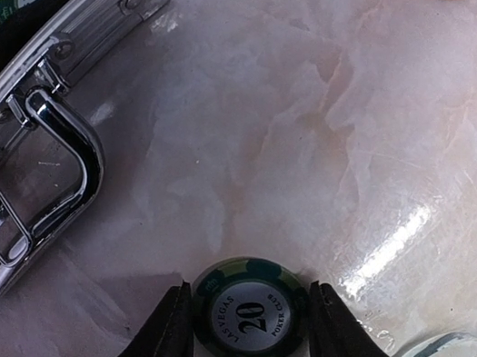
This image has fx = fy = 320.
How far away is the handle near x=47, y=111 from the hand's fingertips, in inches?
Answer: Around 3.3 in, I'd say.
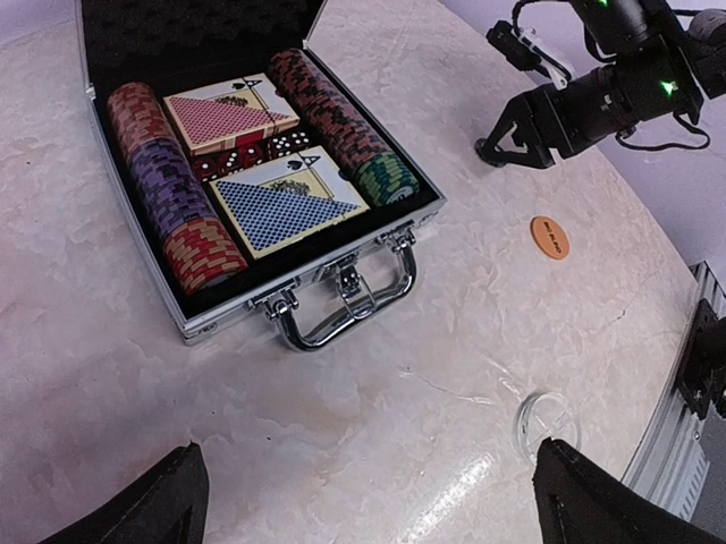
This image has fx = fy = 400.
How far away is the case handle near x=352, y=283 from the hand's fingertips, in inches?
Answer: Around 6.3 in, I'd say.
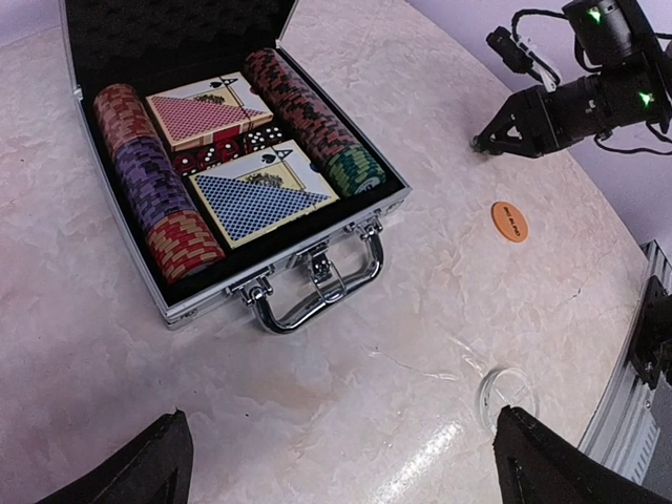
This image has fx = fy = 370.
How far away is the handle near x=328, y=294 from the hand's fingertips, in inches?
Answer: Around 6.0 in, I'd say.
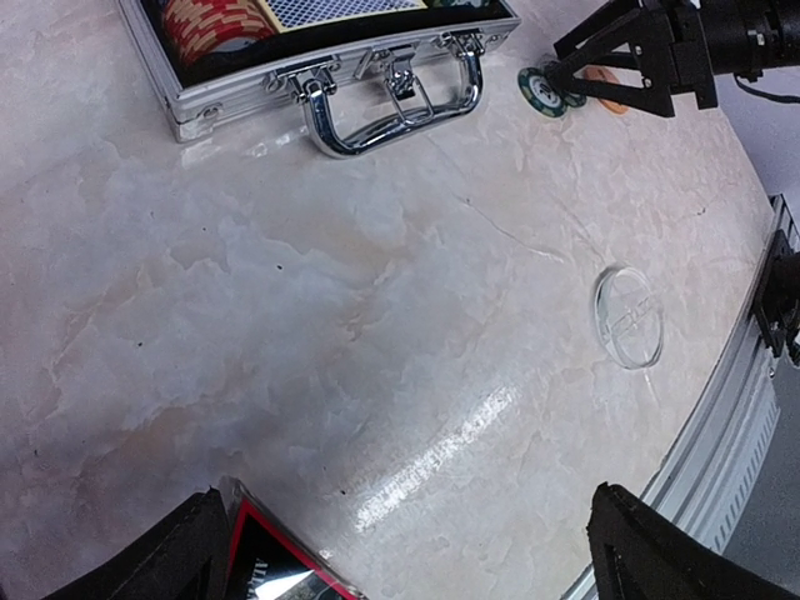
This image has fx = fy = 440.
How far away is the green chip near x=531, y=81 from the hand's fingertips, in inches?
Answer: Around 10.5 in, I'd say.
